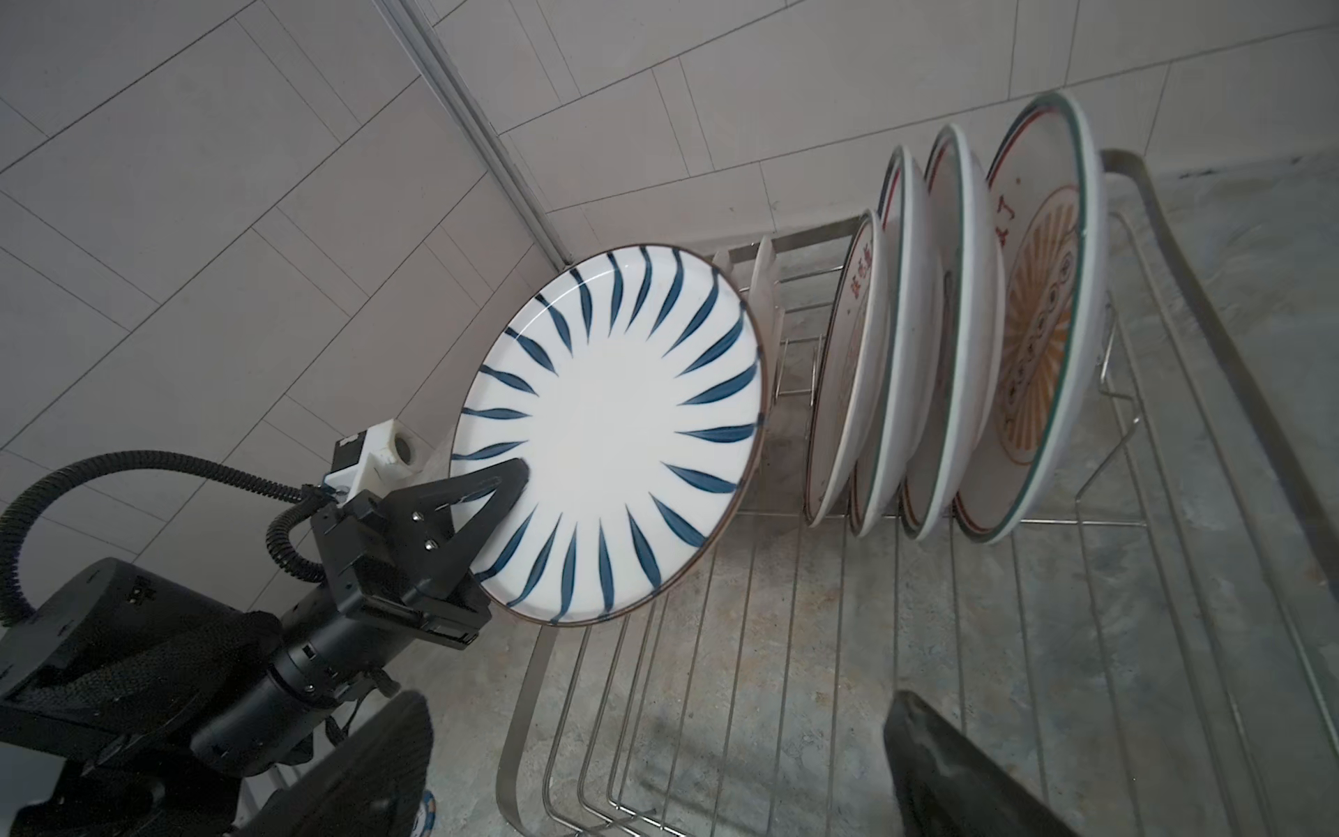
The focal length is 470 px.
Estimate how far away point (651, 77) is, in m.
0.542
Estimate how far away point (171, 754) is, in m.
0.230
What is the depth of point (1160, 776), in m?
0.216
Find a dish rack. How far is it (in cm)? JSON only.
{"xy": [1118, 652], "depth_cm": 24.4}
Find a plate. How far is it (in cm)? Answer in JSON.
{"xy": [616, 390], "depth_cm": 28.4}
